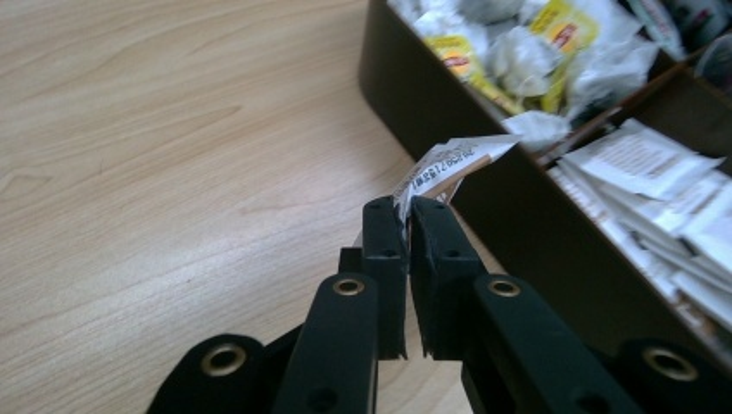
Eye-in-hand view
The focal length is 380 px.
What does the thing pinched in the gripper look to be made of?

It looks like thin printed paper or a similar wrapper material.

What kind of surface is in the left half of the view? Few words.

Light wood-grain tabletop

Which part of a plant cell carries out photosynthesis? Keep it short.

The chloroplast

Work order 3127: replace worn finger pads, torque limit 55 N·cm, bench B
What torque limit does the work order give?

The work order gives a torque limit of 55 N·cm.

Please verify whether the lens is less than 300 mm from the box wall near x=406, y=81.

yes

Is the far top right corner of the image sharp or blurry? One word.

Blurry

